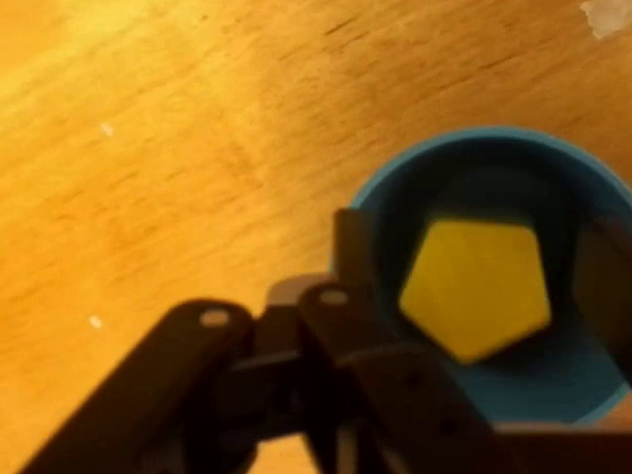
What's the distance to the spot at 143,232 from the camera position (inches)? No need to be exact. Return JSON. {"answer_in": 11}
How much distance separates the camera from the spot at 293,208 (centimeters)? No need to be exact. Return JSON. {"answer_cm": 27}
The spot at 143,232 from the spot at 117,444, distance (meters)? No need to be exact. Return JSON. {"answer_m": 0.20}
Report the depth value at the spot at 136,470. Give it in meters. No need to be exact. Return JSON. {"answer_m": 0.09}
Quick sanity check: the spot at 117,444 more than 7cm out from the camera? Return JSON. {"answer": true}
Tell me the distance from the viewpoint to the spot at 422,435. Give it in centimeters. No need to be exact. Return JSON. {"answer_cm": 9}
